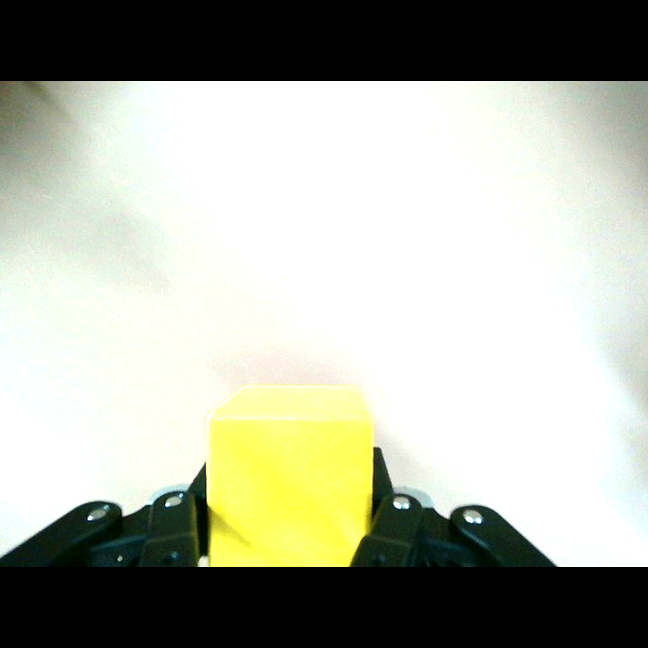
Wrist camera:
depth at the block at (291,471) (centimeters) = 11.4
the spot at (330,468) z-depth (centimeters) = 11.5
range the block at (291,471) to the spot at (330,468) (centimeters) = 1.2
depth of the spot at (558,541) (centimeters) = 46.3
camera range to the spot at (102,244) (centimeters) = 38.7
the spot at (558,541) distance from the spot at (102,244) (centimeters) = 60.8
